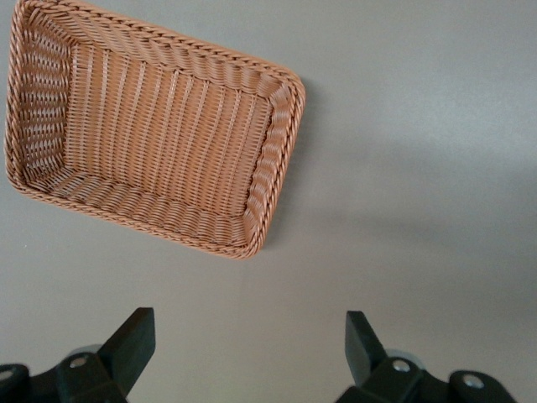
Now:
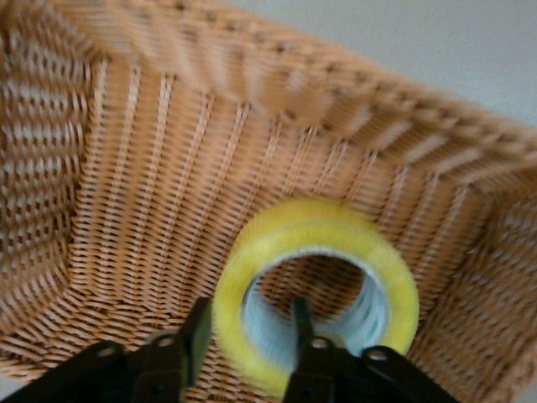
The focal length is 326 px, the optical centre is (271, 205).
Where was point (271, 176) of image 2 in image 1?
[160, 97]
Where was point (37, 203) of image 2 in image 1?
[46, 114]
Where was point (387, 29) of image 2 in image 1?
[204, 20]
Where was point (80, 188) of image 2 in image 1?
[68, 110]
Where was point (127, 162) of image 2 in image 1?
[90, 94]
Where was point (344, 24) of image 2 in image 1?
[184, 20]
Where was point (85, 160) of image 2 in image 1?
[69, 95]
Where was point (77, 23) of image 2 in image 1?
[62, 27]
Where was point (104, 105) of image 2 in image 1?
[77, 66]
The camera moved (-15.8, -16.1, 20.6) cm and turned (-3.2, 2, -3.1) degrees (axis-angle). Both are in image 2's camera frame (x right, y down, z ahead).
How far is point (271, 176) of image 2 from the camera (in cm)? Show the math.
Same point in image 1: (160, 97)
Lens distortion: small
Corrected for the turn = (160, 97) rotated by (3.2, -2, 3.1) degrees = (151, 68)
Shift in x = 151 − 271 = -120 px
Pixels from centre = 151 − 271 = -120 px
Depth = (focal length × move right − pixels from centre × move ahead) ÷ shift = (326 × (-15.8) − (-120) × 20.6) ÷ (-120) = (-5150.8 − (-2472)) ÷ (-120) = -2678.8 ÷ (-120) = 22.3 cm
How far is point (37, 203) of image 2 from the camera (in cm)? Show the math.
Same point in image 1: (46, 114)
Lens distortion: small
Corrected for the turn = (46, 114) rotated by (3.2, -2, 3.1) degrees = (30, 78)
Shift in y = 78 − 203 = -125 px
Pixels from centre = 78 − 205 = -127 px
Depth = (focal length × move down − pixels from centre × move ahead) ÷ shift = (326 × (-16.1) − (-127) × 20.6) ÷ (-125) = (-5248.6 − (-2616.2)) ÷ (-125) = -2632.4 ÷ (-125) = 21.1 cm
